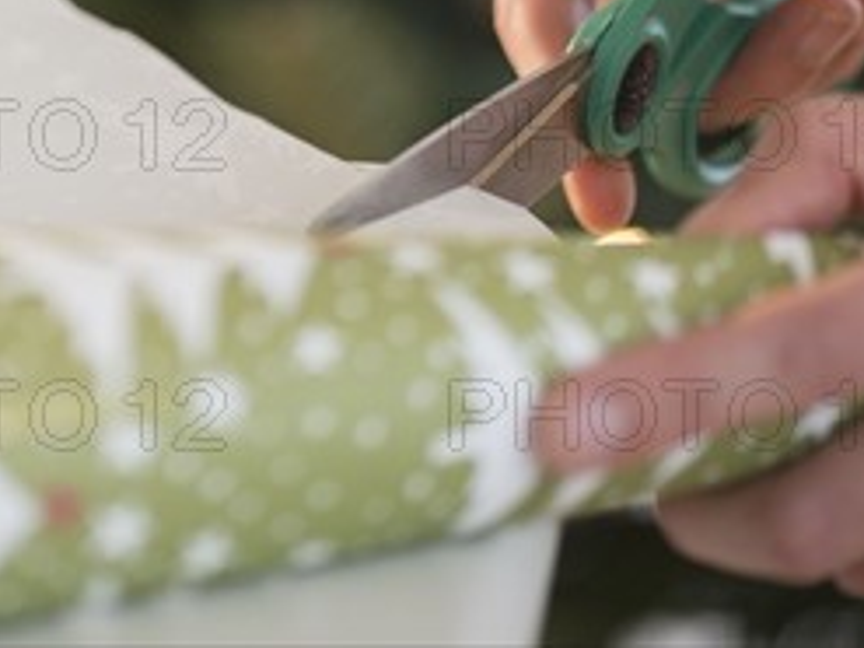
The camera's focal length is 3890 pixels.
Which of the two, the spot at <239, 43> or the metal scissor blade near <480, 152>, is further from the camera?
spot at <239, 43>
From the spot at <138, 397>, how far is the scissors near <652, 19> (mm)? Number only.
225
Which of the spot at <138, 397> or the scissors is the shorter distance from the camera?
spot at <138, 397>
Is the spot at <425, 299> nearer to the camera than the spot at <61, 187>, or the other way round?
spot at <425, 299>
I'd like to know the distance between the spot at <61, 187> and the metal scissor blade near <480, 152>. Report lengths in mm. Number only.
86
